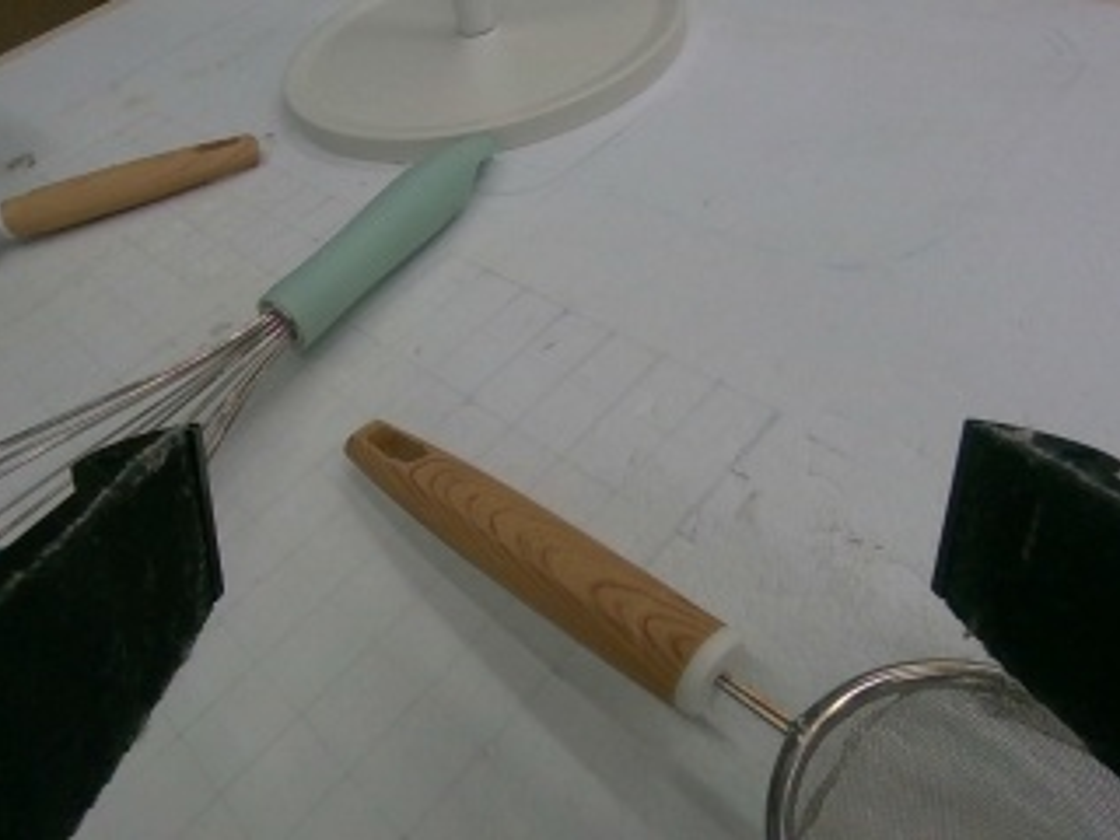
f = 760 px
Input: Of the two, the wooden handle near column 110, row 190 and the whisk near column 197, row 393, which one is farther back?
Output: The wooden handle lies farther out.
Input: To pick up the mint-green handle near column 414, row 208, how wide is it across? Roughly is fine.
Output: It measures about 22 millimetres.
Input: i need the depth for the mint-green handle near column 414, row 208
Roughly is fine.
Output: 279 millimetres or so.
